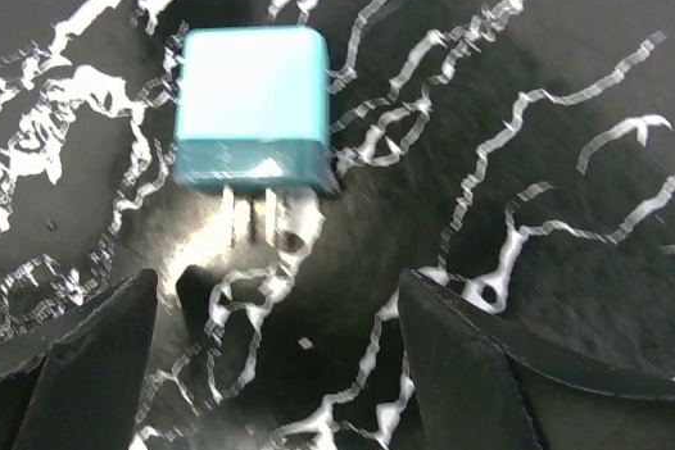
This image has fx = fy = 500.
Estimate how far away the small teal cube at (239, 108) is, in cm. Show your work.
Physical size ~ 4.2 cm
Edges: (177, 110), (327, 107)
Apparent size = sqrt((327 - 177)**2 + (110 - 107)**2) = 150 px
Depth = focal length * physical size / apparent size = 500 * 4.2 / 150 = 14.0 cm
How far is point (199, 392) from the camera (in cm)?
16.1
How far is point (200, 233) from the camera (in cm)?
16.4
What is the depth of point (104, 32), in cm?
17.4
